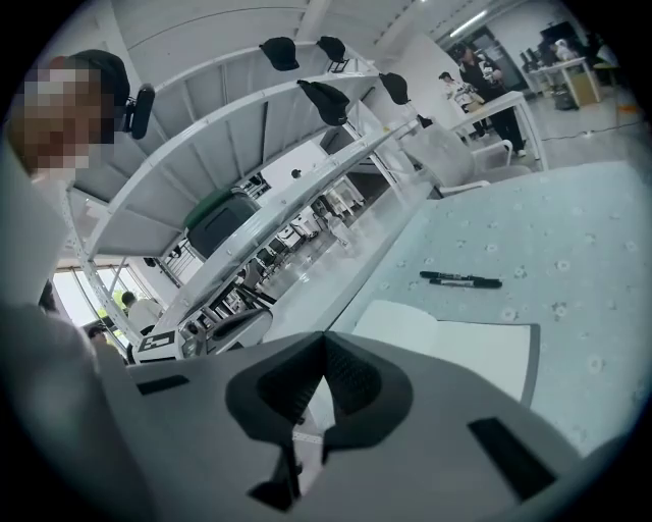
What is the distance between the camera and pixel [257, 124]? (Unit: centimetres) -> 58.8
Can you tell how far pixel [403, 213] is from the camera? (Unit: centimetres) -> 69.2
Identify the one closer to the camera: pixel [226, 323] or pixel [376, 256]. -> pixel [226, 323]
